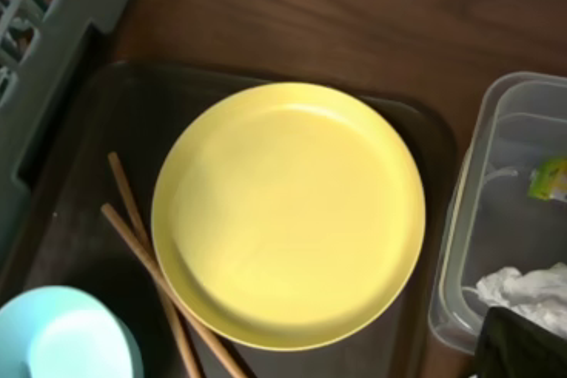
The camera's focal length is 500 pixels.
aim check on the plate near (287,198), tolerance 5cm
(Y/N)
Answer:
N.
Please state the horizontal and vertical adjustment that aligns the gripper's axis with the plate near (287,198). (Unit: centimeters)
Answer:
Right by 4.4cm and down by 9.9cm.
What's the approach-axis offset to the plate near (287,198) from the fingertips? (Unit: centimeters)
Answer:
24.5cm.
